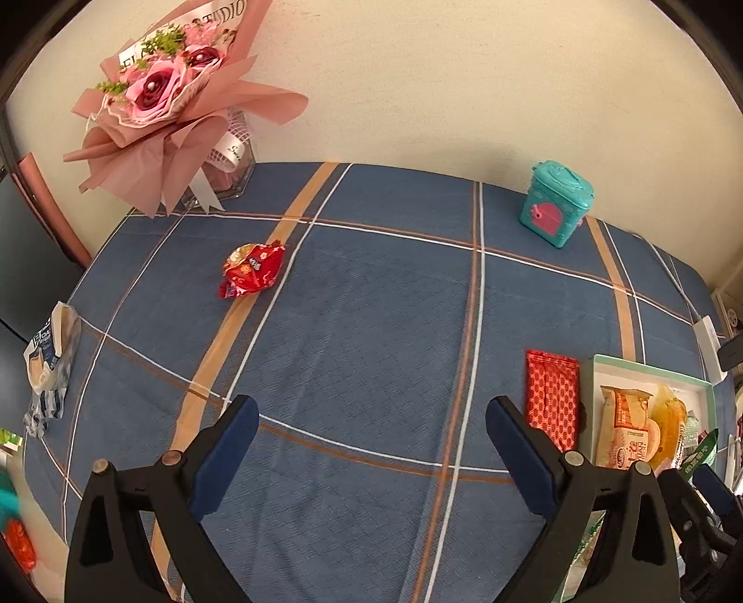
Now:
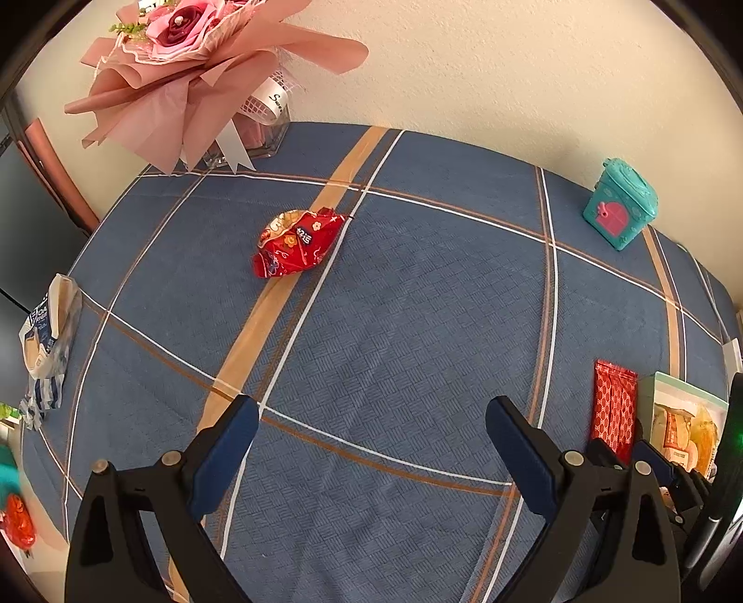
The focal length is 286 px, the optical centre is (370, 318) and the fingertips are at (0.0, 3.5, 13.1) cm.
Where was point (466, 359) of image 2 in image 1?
[392, 356]
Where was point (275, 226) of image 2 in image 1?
[234, 257]
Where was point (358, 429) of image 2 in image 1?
[300, 416]
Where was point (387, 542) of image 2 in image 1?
[329, 515]
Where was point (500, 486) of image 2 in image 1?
[430, 467]
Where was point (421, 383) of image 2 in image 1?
[352, 377]
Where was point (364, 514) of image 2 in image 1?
[308, 489]
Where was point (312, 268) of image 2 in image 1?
[265, 290]
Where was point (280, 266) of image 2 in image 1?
[236, 289]
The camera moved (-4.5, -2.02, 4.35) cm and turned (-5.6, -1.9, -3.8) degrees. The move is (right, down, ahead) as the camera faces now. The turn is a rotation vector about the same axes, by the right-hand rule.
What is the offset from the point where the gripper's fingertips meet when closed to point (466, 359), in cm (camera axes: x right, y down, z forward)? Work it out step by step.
In image 1: (392, 356)
Lens distortion: too large to triangulate
Estimated depth: about 19.8 cm
Right of the camera: about 7.0 cm
Down from the camera: about 3.0 cm
Offset = (right, down, depth) - fingertips = (7.0, 3.0, 19.8) - (0.0, 3.5, 13.1) = (7.0, -0.5, 6.7) cm
If I closed now, would that point be between the fingertips? no
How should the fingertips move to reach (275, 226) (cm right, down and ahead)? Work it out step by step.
In image 1: (234, 257)
Lens distortion: too large to triangulate
Estimated depth: about 19.9 cm
Right of the camera: about -7.1 cm
Down from the camera: about -7.0 cm
Offset = (right, down, depth) - fingertips = (-7.1, -7.0, 19.9) - (0.0, 3.5, 13.1) = (-7.1, -10.5, 6.8) cm
If I closed now, would that point be between the fingertips? no
